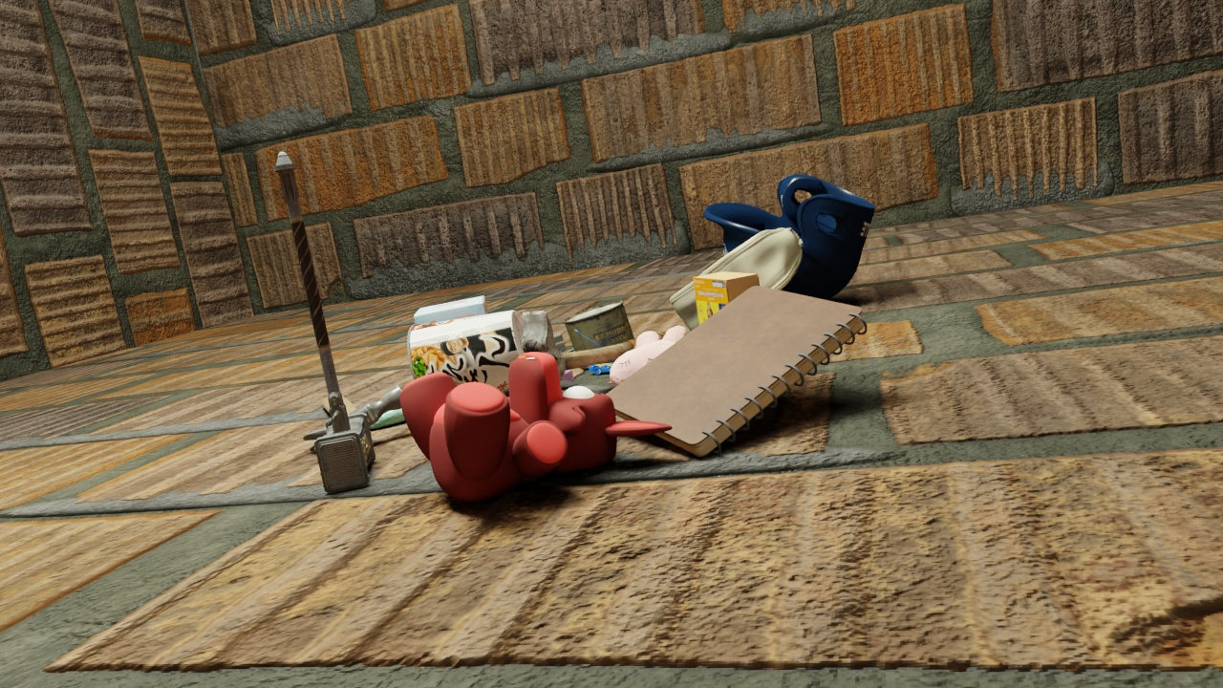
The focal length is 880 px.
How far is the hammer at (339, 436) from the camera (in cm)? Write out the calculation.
Edge pixels: (294, 165), (330, 494)
Actual size across the line of sight ≈ 32.4 cm
Apparent size = sqrt((330 - 294)^2 + (494 - 165)^2) = 331 px
Depth = focal length * actual size / apparent size = 880 * 32.4 / 331 = 86.1 cm
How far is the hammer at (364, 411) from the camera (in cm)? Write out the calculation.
Edge pixels: (304, 439), (401, 387)
Actual size across the line of sight ≈ 14.3 cm
Apparent size = sqrt((401 - 304)^2 + (439 - 387)^2) = 110 px
Depth = focal length * actual size / apparent size = 880 * 14.3 / 110 = 114.4 cm
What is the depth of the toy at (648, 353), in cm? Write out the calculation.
Edge pixels: (610, 380), (684, 325)
Actual size across the line of sight ≈ 11.1 cm
Apparent size = sqrt((684 - 610)^2 + (380 - 325)^2) = 92 px
Depth = focal length * actual size / apparent size = 880 * 11.1 / 92 = 106.2 cm
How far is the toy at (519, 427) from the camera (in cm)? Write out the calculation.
Edge pixels: (443, 490), (669, 425)
Actual size across the line of sight ≈ 20.7 cm
Apparent size = sqrt((669 - 443)^2 + (490 - 425)^2) = 235 px
Depth = focal length * actual size / apparent size = 880 * 20.7 / 235 = 77.5 cm
